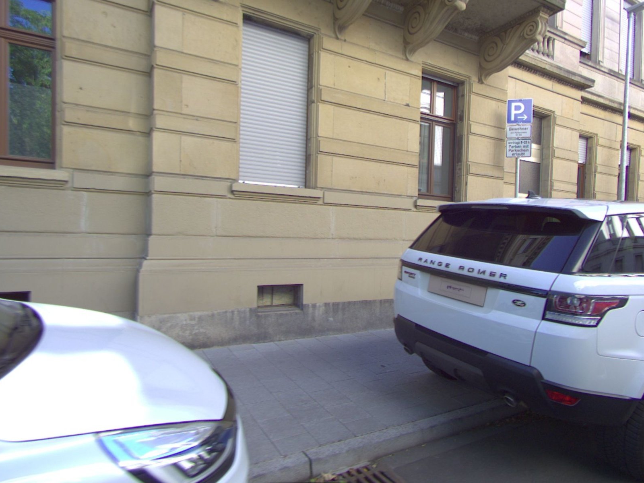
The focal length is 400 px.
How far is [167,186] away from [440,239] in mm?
3070

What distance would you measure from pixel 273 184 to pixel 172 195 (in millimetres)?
1238

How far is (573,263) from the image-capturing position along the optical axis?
2434 millimetres

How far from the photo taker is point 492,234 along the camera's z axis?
285cm

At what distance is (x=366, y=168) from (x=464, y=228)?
9.73ft

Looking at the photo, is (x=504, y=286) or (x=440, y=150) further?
(x=440, y=150)

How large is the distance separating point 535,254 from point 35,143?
17.0 ft

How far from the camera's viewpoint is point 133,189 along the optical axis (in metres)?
4.60

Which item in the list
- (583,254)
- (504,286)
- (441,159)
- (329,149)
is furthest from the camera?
(441,159)

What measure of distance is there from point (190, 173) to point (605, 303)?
13.4 feet

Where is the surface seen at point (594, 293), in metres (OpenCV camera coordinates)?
(1.59, 0.29, 2.34)

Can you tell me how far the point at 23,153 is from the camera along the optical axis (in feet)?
14.4

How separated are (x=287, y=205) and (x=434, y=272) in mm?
2638

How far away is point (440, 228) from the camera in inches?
130

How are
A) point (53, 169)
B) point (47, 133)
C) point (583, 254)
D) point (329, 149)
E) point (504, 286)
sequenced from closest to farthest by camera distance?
point (583, 254) < point (504, 286) < point (53, 169) < point (47, 133) < point (329, 149)

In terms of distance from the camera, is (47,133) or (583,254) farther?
(47,133)

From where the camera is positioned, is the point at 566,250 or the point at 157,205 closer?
the point at 566,250

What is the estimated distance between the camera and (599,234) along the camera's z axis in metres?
2.63

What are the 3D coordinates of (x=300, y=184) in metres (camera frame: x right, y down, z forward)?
(-0.31, -0.78, 5.66)

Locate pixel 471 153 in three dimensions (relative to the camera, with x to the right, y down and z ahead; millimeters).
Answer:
(2642, -1488, 7068)

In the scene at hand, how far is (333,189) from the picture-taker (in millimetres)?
5603

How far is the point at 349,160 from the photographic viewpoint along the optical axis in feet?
18.8

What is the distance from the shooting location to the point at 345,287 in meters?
5.66
